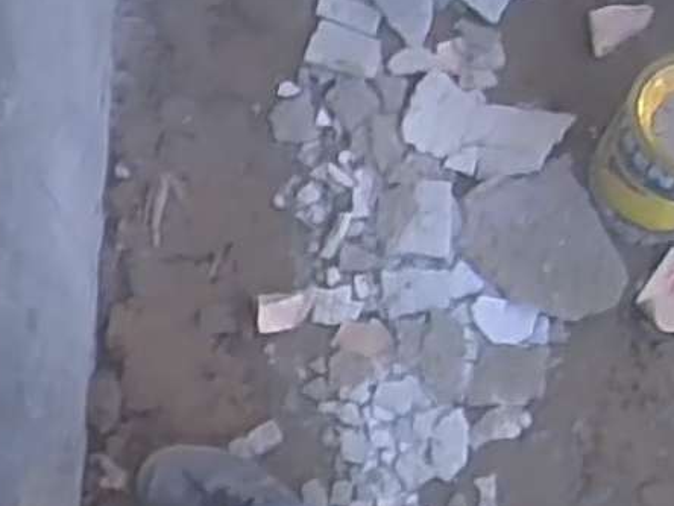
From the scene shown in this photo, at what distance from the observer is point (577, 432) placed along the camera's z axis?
4.122 ft

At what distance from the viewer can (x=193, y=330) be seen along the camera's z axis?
1.286 m

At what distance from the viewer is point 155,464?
122.0 cm

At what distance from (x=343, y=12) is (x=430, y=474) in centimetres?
58.1

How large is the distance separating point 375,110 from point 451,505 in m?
0.485

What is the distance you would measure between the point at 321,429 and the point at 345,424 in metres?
0.029

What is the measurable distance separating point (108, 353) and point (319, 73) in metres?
0.427

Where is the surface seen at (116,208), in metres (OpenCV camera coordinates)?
(-0.268, -0.054, 1.311)

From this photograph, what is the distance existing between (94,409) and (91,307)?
4.70 inches

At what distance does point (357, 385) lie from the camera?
1.256m

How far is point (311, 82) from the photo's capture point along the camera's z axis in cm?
133.6

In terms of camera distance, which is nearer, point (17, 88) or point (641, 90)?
point (17, 88)

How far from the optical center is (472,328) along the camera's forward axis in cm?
126.0

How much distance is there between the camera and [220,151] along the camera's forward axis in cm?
132.9

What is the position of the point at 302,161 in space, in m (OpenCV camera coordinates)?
(-0.042, -0.112, 1.319)

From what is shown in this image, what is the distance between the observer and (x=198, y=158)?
4.348 ft

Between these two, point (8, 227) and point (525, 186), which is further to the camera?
point (525, 186)

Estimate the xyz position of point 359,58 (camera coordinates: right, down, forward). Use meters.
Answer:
(0.028, -0.244, 1.344)

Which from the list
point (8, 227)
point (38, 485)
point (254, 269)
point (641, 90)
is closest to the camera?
point (8, 227)

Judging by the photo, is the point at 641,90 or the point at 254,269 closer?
the point at 641,90

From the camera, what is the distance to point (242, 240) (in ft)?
4.298

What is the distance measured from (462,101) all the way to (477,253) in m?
0.206

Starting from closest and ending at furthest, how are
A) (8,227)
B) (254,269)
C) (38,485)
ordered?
1. (8,227)
2. (38,485)
3. (254,269)
